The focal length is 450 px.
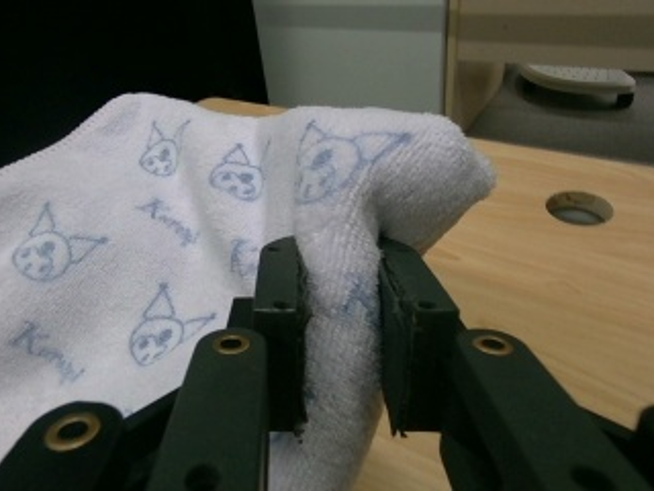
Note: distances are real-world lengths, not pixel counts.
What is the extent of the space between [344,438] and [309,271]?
3.3cm

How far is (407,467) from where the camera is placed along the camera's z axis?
0.794ft

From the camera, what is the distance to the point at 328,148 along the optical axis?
101 mm

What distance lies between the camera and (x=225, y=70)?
140.4 cm

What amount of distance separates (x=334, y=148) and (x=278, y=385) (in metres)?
0.05

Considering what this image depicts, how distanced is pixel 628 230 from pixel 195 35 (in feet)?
4.13

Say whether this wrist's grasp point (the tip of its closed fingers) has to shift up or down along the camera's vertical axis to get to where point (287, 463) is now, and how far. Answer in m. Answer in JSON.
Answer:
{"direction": "down", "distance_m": 0.034}

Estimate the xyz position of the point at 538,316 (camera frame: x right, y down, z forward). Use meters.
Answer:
(0.142, 0.048, 0.309)

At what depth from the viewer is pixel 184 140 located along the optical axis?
0.17m

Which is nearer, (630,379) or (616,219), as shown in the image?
(630,379)

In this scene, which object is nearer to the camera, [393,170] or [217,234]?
[393,170]

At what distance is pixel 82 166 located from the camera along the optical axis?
160mm

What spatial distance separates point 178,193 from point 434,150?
9.5cm

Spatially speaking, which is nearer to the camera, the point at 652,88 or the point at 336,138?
the point at 336,138

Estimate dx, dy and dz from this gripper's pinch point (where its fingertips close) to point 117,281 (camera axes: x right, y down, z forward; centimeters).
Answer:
(-6.2, 0.4, 1.3)

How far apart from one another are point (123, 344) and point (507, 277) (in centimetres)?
29.4

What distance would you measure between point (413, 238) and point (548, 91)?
2007 mm

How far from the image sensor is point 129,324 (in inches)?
4.54

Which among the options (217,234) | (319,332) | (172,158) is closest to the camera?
(319,332)

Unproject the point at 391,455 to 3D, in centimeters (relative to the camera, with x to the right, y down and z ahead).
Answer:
(3.5, 11.6, 24.8)

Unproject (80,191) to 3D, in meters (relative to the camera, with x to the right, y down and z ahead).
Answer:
(-0.088, -0.019, 0.153)

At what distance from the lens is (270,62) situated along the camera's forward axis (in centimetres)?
158.6

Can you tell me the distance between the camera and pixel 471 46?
1346mm

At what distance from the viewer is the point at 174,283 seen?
4.80 inches

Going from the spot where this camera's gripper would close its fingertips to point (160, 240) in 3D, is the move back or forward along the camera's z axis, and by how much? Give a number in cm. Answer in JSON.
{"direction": "forward", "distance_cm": 2.2}

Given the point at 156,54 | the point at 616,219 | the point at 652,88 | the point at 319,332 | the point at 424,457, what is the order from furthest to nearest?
1. the point at 652,88
2. the point at 156,54
3. the point at 616,219
4. the point at 424,457
5. the point at 319,332

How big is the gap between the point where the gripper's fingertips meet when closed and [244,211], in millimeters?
40
